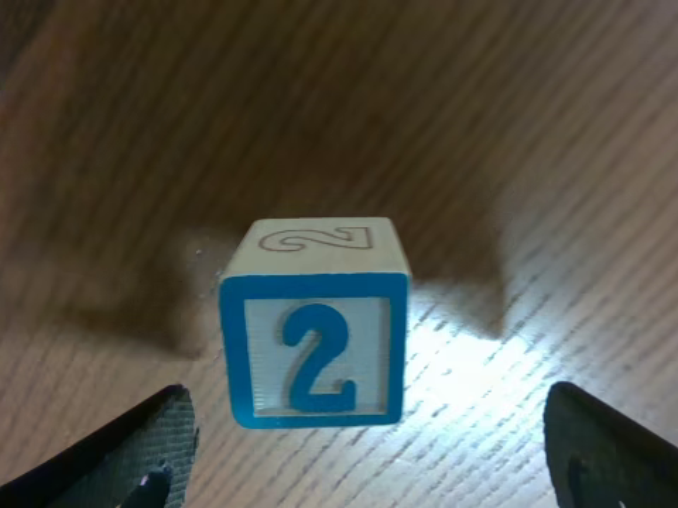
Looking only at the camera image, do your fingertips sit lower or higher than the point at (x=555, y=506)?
In the camera image, the fingertips appear higher than the point at (x=555, y=506).

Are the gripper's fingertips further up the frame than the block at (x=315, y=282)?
No.

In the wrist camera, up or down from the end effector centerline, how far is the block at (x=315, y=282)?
3.8 cm up relative to the gripper axis.

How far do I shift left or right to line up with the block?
For the block: 0.7 cm left.

